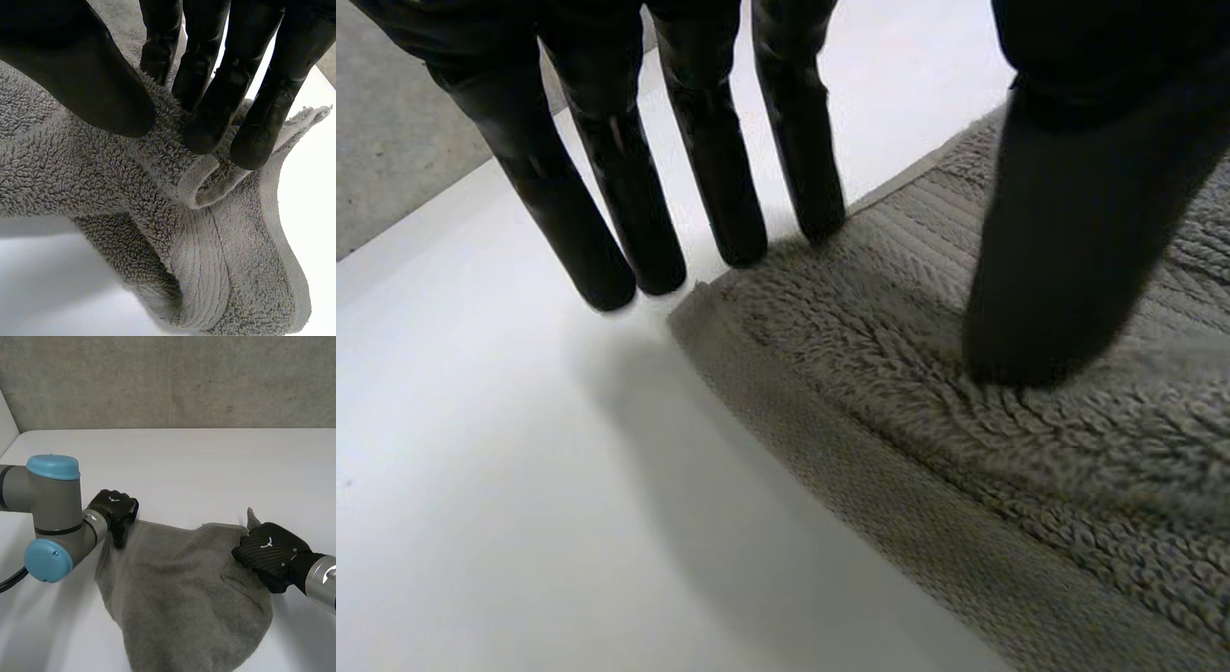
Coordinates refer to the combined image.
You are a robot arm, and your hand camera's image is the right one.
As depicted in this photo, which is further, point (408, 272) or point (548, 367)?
point (408, 272)

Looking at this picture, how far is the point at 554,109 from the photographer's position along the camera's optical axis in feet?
1.741

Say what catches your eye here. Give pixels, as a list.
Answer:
- flat woven hem (895, 547)

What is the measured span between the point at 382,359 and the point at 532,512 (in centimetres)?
17.7

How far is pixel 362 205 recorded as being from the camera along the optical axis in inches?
18.59

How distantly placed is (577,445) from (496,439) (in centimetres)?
4.0

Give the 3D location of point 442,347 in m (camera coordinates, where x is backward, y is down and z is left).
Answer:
(-0.269, 0.004, 0.169)

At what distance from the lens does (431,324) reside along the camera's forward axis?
292mm

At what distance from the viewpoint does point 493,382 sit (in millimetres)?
230

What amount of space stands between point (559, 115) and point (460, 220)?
0.173 meters

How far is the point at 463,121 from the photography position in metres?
0.495

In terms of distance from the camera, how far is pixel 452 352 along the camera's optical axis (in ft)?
0.857

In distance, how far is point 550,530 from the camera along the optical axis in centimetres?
16.6

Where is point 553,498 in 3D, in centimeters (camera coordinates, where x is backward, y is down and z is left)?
(-17.4, 5.1, 7.4)

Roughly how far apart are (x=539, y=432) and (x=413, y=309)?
0.594ft

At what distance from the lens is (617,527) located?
0.159 meters

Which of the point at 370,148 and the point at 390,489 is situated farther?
the point at 370,148
